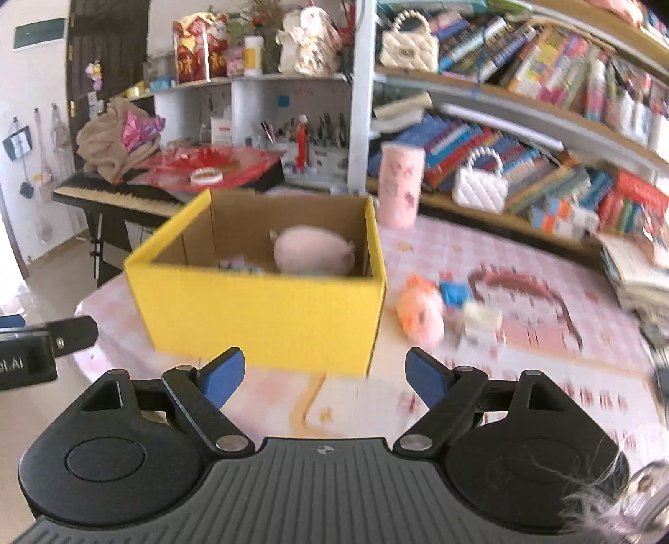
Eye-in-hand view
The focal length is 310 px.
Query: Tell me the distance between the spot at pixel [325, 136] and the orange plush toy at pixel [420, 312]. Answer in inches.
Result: I'd say 28.6 inches.
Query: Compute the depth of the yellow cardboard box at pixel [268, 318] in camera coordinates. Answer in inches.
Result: Depth: 10.5 inches.
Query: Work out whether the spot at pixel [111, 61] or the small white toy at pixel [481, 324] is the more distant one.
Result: Farther: the spot at pixel [111, 61]
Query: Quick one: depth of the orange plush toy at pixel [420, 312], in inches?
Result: About 13.2 inches.
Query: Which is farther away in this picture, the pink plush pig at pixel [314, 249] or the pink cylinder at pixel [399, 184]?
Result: The pink cylinder is farther.
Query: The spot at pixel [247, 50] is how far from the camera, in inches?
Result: It's 27.6 inches away.
